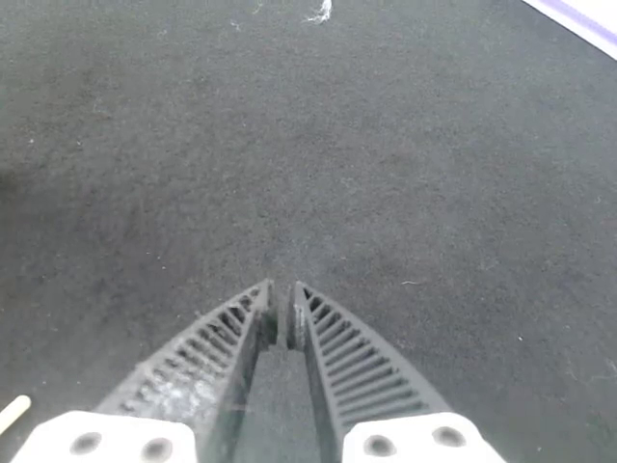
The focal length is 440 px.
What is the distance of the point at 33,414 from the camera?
0.17 metres

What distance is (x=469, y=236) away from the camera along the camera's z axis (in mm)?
194

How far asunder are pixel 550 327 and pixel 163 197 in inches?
7.10

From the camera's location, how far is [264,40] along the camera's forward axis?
0.27 metres

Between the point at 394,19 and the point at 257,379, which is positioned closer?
the point at 257,379

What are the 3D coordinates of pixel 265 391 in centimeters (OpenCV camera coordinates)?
(-1.4, 6.4, 16.9)

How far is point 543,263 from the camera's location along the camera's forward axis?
0.609 feet

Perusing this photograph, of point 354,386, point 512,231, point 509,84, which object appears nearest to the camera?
point 354,386

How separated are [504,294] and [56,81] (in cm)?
27.0

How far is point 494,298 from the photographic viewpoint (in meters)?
0.18

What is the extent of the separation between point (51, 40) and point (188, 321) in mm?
218

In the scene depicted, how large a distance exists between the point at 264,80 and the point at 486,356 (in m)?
0.18

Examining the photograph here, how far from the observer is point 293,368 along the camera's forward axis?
0.17 metres

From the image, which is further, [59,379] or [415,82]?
[415,82]

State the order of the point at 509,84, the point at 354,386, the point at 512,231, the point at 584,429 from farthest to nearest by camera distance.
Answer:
the point at 509,84, the point at 512,231, the point at 584,429, the point at 354,386

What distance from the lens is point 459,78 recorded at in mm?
239

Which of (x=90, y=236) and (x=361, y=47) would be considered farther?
(x=361, y=47)

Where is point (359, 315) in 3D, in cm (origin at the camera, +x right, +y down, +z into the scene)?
(2.3, 3.7, 18.1)

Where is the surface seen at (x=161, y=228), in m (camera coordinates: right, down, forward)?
(-0.067, 0.001, 0.208)

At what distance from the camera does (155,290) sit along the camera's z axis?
19.2cm

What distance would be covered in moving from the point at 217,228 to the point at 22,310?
0.299 feet

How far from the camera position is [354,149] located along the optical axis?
0.22 meters

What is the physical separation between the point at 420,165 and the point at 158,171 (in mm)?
132
